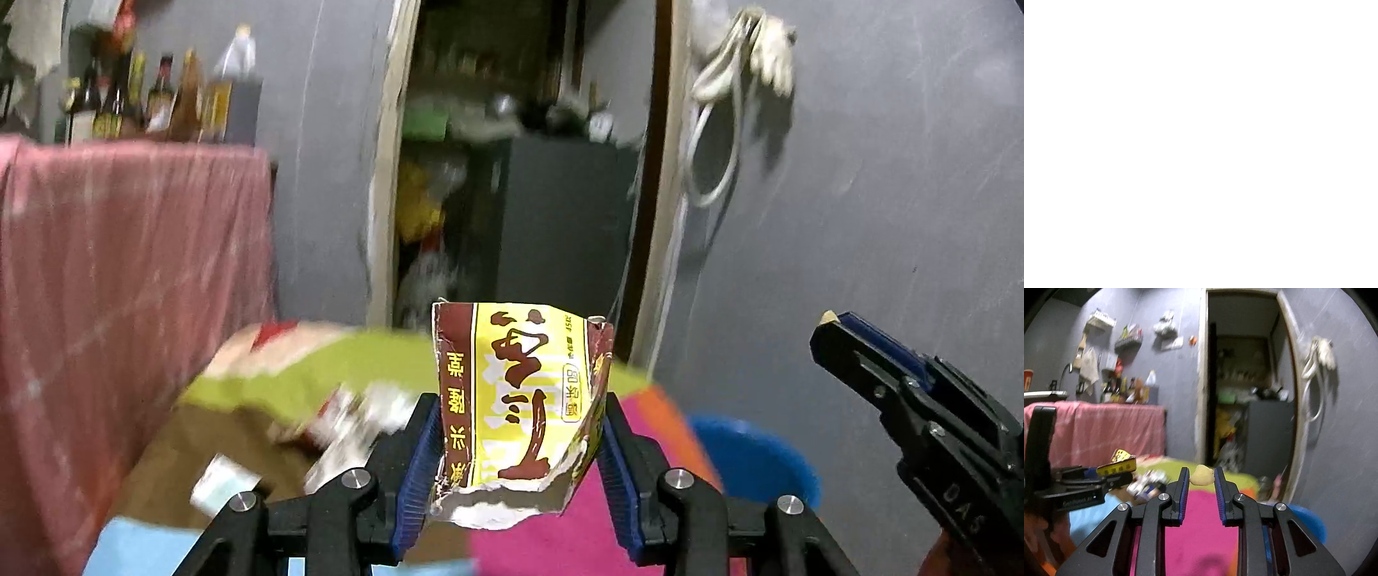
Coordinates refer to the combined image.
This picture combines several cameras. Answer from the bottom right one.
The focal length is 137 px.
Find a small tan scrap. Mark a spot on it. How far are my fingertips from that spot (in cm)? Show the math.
Where the fingertips would meet: at (1201, 473), depth ≈ 12.9 cm
Small tan scrap: at (1202, 476), depth ≈ 11.7 cm
Forward = object depth − fingertip depth = 11.7 − 12.9 = -1.2 cm
Right of the fingertips ≈ 0.1 cm
Down from the fingertips ≈ 0.0 cm
Distance = √(forward² + right² + down²) = √((-1.2)² + 0.1² + 0.0²) = 1.2 cm
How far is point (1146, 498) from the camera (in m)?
0.26
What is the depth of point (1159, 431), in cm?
79.5
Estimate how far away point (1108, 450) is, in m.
0.44
